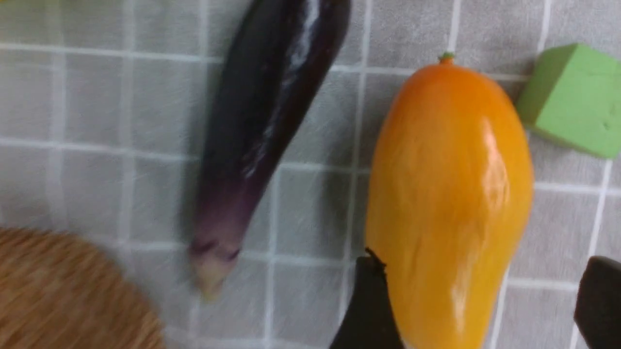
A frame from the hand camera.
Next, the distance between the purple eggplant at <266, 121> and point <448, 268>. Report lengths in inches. Around 3.4 in
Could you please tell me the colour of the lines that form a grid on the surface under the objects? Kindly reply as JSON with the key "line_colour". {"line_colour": "white"}
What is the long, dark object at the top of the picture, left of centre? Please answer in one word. Eggplant
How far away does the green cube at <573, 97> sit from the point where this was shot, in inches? Around 6.2 in
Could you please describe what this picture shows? Dark gripper tips reach in near a glossy orange-yellow fruit, with a purple eggplant, a green block and a rounded brown object around it on a grey surface with pale grid lines.
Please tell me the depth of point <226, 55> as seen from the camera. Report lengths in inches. Around 7.7 in
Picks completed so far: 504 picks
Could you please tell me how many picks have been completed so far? So far, 504 picks have been completed.
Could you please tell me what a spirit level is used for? A spirit level is used to check whether a surface is perfectly horizontal or vertical.
